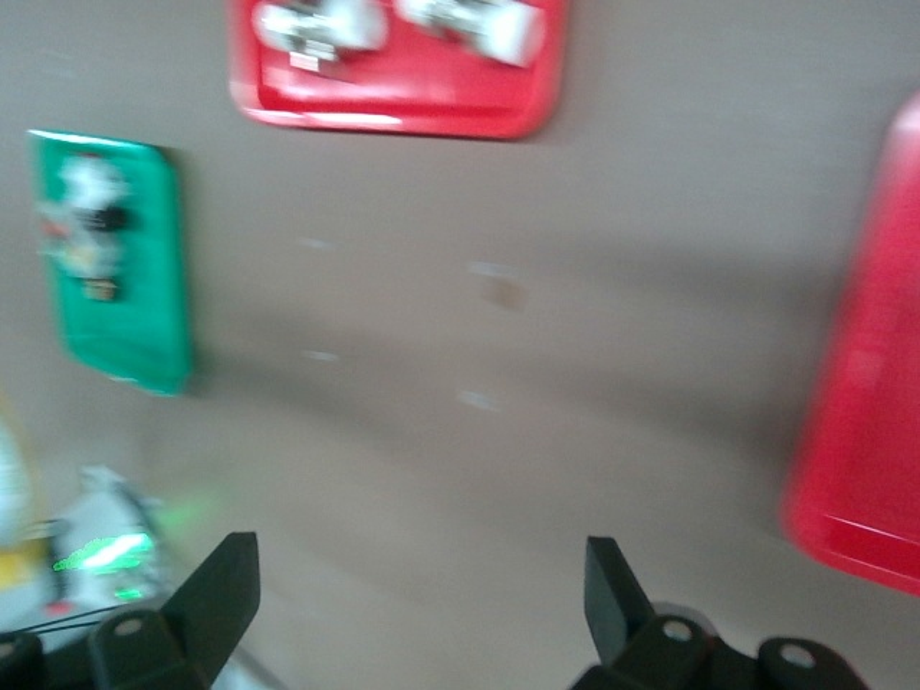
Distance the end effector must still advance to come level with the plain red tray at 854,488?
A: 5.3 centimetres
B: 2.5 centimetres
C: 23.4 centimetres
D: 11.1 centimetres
C: 23.4 centimetres

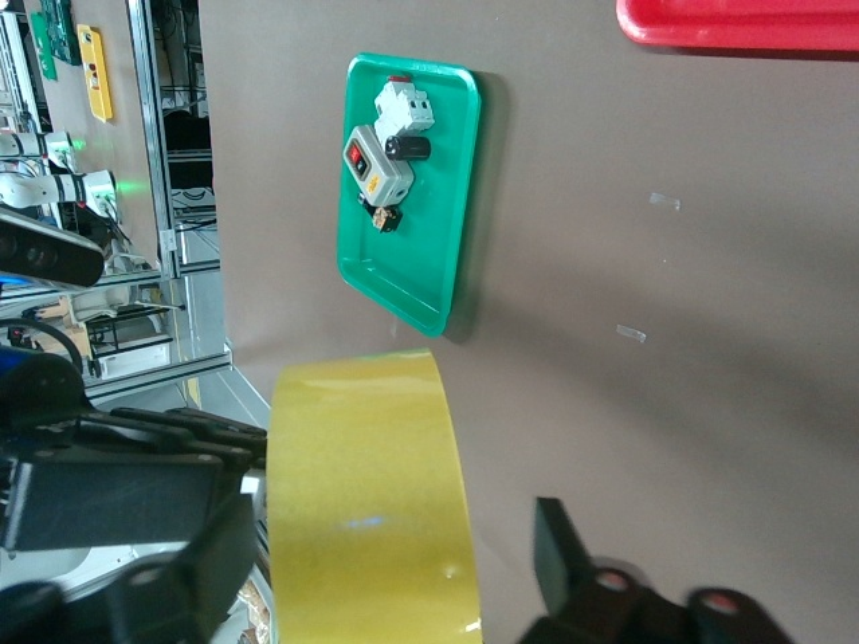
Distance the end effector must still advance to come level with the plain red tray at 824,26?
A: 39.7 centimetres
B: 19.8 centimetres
B: 19.8 centimetres

